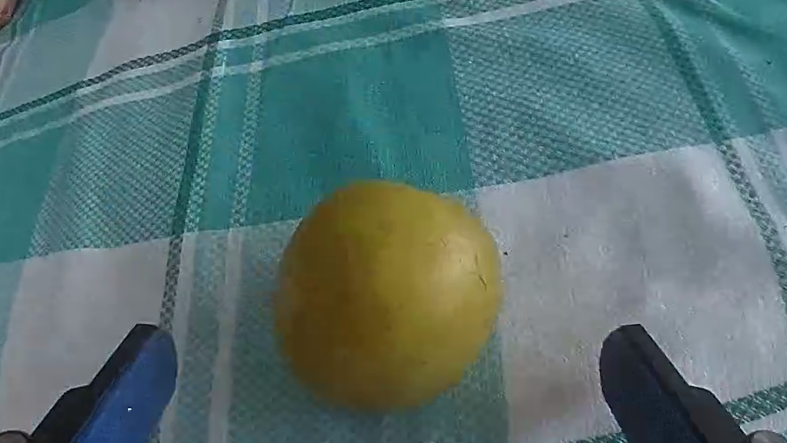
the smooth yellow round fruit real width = 1.8 inches
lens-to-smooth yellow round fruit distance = 3.9 inches
